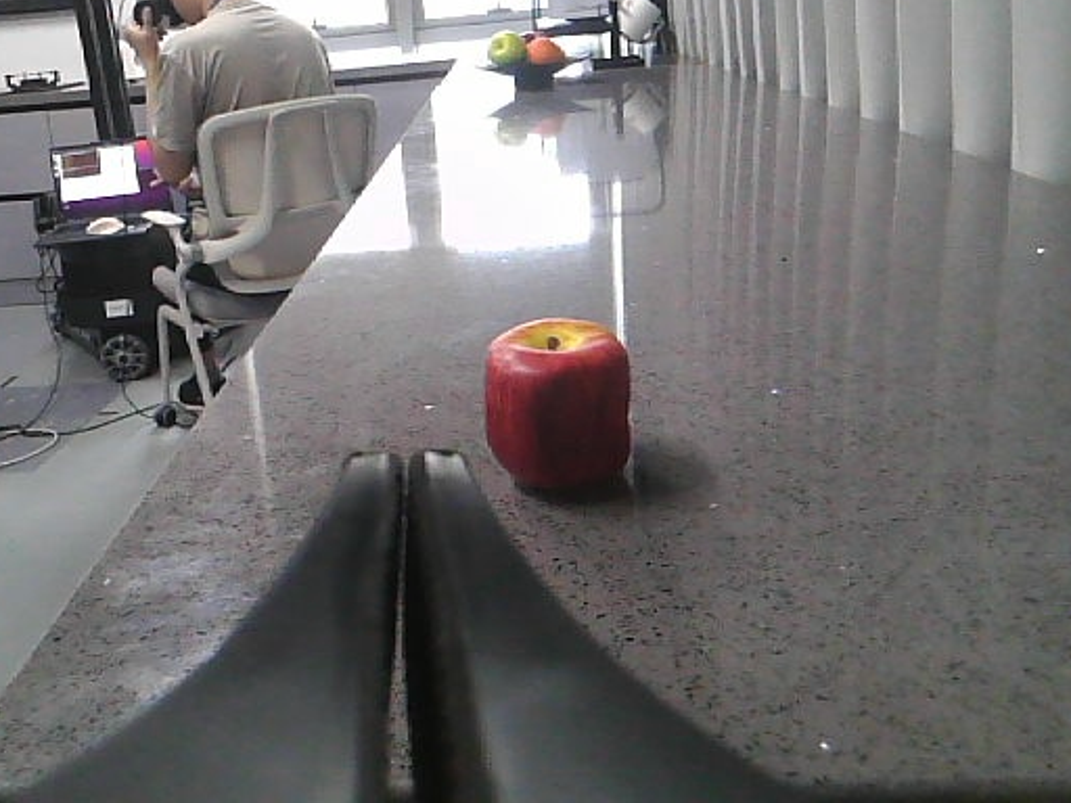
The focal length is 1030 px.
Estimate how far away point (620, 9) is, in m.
2.60
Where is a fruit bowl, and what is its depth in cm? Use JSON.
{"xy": [528, 53], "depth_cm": 230.0}
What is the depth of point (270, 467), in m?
0.50
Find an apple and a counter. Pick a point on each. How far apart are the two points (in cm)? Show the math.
Apple: pixel (557, 406), depth ≈ 42.0 cm
Counter: pixel (827, 511), depth ≈ 41.1 cm
Gap in the image plane ≈ 11.2 cm
Depth gap = 42.0 - 41.1 = 0.9 cm
Straight-line distance = √(gap in the image plane² + depth gap²) = √(11.2² + 0.9²) = 11.2 cm
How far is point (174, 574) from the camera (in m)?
0.41
